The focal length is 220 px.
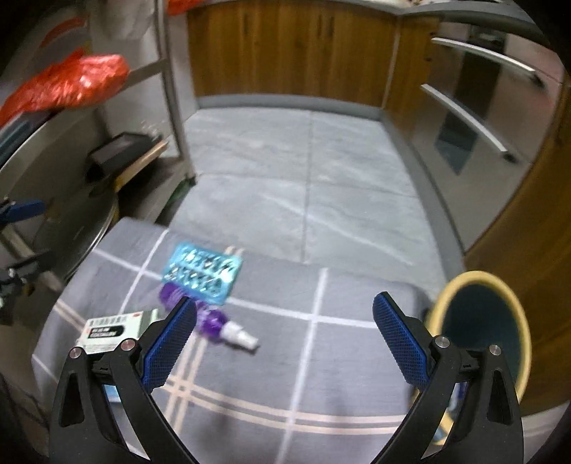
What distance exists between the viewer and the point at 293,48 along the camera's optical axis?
35.06 inches

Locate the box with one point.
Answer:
(114, 331)

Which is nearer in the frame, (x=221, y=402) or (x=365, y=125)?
(x=221, y=402)

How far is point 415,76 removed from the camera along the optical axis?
0.653m

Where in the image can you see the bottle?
(211, 319)

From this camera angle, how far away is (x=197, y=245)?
0.291 m

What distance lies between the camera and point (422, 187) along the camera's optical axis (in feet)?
2.340

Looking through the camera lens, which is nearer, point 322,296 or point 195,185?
point 322,296

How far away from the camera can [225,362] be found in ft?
0.679

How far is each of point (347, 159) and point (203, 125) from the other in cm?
81.8

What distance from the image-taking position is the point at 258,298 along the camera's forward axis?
0.256 meters

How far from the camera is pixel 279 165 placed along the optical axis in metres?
0.818

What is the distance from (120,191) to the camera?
1.791ft

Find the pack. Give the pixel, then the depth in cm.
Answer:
(204, 273), 26.4 cm

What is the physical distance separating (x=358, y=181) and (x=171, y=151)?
856mm

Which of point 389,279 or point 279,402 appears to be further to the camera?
point 389,279

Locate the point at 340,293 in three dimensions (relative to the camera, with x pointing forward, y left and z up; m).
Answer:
(0.261, -0.069, -0.072)

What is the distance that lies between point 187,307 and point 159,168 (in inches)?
27.09

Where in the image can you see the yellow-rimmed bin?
(481, 328)

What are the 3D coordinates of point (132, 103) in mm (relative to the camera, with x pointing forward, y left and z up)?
(653, 673, 579)

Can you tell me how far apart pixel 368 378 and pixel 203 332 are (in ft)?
0.621
